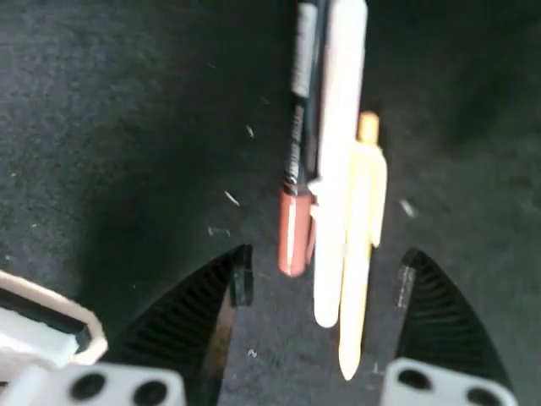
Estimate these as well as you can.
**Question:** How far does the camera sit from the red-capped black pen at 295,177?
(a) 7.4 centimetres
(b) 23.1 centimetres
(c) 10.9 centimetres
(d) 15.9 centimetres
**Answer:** (d) 15.9 centimetres

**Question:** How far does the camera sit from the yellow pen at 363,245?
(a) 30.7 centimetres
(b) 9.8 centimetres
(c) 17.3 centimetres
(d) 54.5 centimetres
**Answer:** (c) 17.3 centimetres

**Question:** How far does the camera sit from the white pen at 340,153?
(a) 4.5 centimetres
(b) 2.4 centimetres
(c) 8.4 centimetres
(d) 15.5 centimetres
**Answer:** (d) 15.5 centimetres

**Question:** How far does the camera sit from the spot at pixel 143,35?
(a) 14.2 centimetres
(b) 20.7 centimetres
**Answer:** (a) 14.2 centimetres

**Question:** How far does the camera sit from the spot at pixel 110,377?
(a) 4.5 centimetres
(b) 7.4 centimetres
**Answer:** (b) 7.4 centimetres

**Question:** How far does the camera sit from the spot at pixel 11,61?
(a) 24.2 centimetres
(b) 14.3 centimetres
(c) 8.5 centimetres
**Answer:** (b) 14.3 centimetres

